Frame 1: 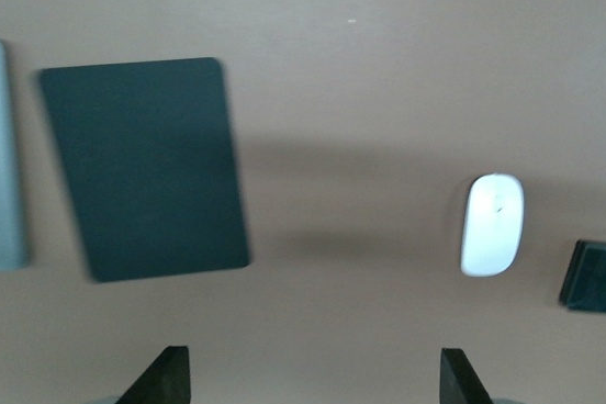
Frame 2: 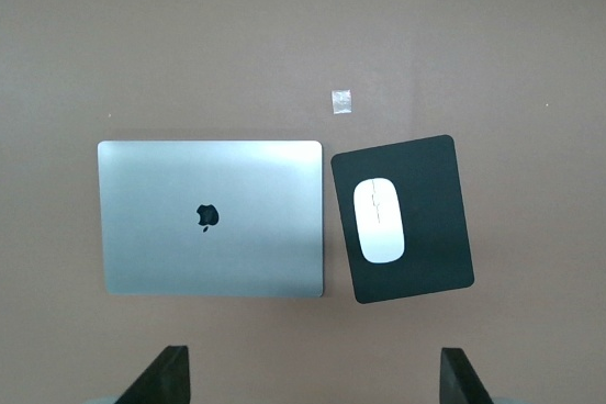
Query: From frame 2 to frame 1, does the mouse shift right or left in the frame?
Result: Right.
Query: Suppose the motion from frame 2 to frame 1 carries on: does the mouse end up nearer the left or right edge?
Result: Right.
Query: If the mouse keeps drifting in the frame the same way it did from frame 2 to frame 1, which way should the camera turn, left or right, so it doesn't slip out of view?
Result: Right.
